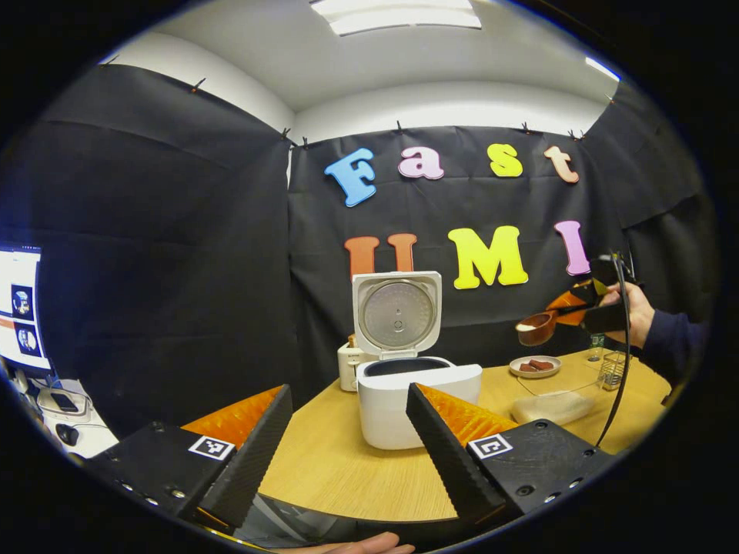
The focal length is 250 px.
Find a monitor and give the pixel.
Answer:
(16, 308)

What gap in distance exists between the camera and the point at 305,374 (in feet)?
3.581

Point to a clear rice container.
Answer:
(582, 389)

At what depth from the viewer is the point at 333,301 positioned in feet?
3.625

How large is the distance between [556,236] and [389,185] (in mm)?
904

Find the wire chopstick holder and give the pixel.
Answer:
[610, 370]

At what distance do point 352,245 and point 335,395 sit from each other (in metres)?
0.751

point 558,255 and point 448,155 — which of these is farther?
point 448,155

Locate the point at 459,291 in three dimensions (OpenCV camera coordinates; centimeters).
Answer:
(40.2, 7.1, 104.6)

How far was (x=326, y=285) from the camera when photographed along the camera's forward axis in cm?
111.8

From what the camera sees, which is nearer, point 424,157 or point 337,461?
point 337,461

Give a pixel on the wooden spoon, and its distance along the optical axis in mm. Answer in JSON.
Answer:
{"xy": [537, 329], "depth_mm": 372}

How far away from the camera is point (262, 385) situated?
87.2cm

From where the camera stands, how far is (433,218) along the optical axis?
1.113 m

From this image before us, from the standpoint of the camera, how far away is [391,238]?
1.131 meters

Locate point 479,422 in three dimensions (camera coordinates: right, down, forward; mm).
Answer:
(53, 77, 88)

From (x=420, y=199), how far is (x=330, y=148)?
2.031ft

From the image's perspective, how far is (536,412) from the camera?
13.81 inches

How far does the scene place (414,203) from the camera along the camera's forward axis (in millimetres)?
1133

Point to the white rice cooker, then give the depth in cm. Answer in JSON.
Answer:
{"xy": [387, 408], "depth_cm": 36.4}

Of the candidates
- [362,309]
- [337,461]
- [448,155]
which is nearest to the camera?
[337,461]

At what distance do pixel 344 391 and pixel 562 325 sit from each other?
3.412ft
